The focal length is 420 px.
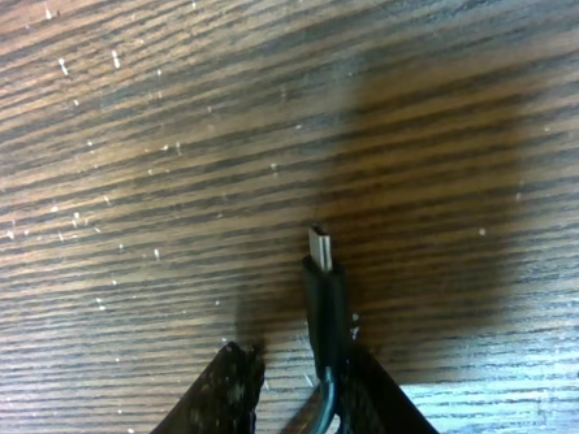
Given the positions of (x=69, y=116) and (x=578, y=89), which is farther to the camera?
(x=69, y=116)

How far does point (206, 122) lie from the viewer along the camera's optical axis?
3.42 inches

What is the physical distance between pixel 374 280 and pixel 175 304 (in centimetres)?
4.9

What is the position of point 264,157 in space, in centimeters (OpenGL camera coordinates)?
(-0.5, 1.2, -8.6)

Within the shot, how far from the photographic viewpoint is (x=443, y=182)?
7.9 centimetres

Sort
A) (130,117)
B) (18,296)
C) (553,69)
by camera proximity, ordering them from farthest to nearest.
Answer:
(18,296)
(130,117)
(553,69)

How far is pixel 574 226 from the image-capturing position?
0.249 ft

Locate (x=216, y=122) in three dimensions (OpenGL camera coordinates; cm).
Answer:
(-1.5, 1.9, -8.6)

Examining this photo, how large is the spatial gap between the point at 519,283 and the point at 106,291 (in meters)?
0.096

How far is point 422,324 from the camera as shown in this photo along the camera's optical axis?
0.090 metres

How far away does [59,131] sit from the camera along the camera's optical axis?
9.6 centimetres

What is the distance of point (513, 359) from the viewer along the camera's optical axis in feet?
0.288

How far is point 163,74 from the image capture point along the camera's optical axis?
0.086 metres

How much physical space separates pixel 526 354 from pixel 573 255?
0.024 meters

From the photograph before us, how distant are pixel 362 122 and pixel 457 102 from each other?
17 millimetres

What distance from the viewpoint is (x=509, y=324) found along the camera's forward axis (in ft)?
0.280

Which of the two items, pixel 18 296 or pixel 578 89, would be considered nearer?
pixel 578 89

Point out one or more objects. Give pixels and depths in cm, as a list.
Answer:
- bench [89, 138]: 9.5 cm
